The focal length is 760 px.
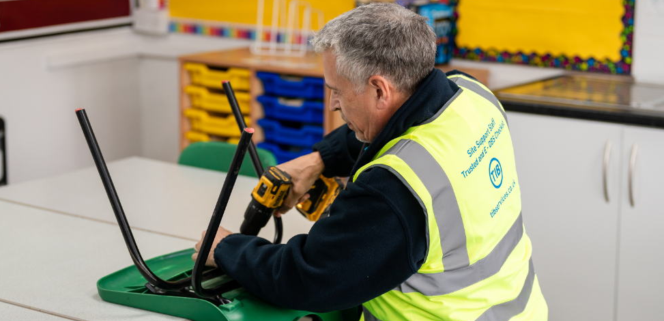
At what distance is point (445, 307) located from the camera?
1.32 metres

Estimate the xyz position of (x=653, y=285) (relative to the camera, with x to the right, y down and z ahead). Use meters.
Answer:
(1.07, 0.42, 2.54)

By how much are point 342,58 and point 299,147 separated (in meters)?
2.17

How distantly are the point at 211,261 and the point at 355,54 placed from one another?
0.52 metres

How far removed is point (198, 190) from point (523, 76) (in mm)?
1629

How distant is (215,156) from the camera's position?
248cm

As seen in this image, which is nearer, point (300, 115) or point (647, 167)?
point (647, 167)

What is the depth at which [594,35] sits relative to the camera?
10.0 ft

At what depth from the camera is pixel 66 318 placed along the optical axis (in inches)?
56.5

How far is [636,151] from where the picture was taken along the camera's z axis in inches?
98.1

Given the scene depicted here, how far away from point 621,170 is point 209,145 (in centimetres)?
137

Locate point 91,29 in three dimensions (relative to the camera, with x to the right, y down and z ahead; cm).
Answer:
(-127, -69, 403)

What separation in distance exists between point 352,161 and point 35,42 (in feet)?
8.33

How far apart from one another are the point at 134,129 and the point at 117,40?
1.72ft

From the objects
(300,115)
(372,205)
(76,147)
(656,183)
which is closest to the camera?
(372,205)

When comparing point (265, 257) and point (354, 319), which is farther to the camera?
point (354, 319)

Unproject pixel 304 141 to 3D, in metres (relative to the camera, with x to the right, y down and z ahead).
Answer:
(-0.12, -0.08, 3.35)

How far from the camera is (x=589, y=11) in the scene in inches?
120

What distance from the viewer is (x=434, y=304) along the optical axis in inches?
52.0

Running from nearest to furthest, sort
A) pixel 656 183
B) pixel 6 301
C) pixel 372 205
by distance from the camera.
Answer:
pixel 372 205 → pixel 6 301 → pixel 656 183

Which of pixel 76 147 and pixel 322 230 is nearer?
pixel 322 230

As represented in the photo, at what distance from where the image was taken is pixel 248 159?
2414 mm

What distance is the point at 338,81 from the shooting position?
1314 millimetres
